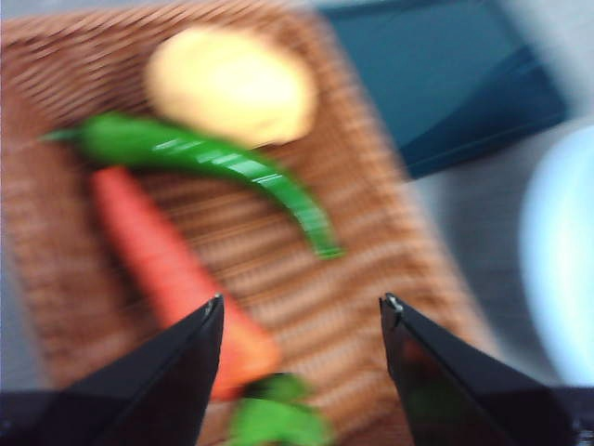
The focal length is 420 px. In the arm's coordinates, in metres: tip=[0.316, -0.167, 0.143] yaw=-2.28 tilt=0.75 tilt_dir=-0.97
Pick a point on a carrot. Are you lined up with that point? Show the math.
Carrot: pixel (162, 260)
Where the gripper would land if lowered straight down: (262, 338)
Gap right in the image ≈ -0.053 m
Gap up in the image ≈ 0.039 m
Image right, in the arm's axes = (cos(yaw), sin(yaw)) = (cos(-2.28), sin(-2.28)) = (-0.651, -0.759)
Image up, in the arm's axes = (-sin(yaw), cos(yaw)) = (0.759, -0.651)
Move = gap right × image right + gap up × image up = -0.053 × (-0.651, -0.759) + 0.039 × (0.759, -0.651) = (0.064, 0.015) m
New position = tip + move = (0.316, -0.167) + (0.064, 0.015) = (0.380, -0.152) m
Distance to move = √(0.064² + 0.015²) = 0.066 m
Lined up (within 0.02 m)? 0.066 ≥ 0.02, so no
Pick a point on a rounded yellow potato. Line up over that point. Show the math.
Rounded yellow potato: pixel (232, 84)
Where the gripper would land if lowered straight down: (262, 338)
Gap right in the image ≈ -0.024 m
Gap up in the image ≈ 0.132 m
Image right, in the arm's axes = (cos(yaw), sin(yaw)) = (cos(-2.28), sin(-2.28)) = (-0.651, -0.759)
Image up, in the arm's axes = (-sin(yaw), cos(yaw)) = (0.759, -0.651)
Move = gap right × image right + gap up × image up = -0.024 × (-0.651, -0.759) + 0.132 × (0.759, -0.651) = (0.116, -0.068) m
New position = tip + move = (0.316, -0.167) + (0.116, -0.068) = (0.432, -0.235) m
Distance to move = √(0.116² + (-0.068)²) = 0.134 m
Already lined up (within 0.02 m)? 0.134 ≥ 0.02, so no
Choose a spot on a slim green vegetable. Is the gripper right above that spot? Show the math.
Slim green vegetable: pixel (213, 163)
Where the gripper would land if lowered straight down: (262, 338)
Gap right in the image ≈ -0.031 m
Gap up in the image ≈ 0.101 m
Image right, in the arm's axes = (cos(yaw), sin(yaw)) = (cos(-2.28), sin(-2.28)) = (-0.651, -0.759)
Image up, in the arm's axes = (-sin(yaw), cos(yaw)) = (0.759, -0.651)
Move = gap right × image right + gap up × image up = -0.031 × (-0.651, -0.759) + 0.101 × (0.759, -0.651) = (0.097, -0.042) m
New position = tip + move = (0.316, -0.167) + (0.097, -0.042) = (0.413, -0.209) m
Distance to move = √(0.097² + (-0.042)²) = 0.106 m
Lined up (within 0.02 m)? 0.106 ≥ 0.02, so no
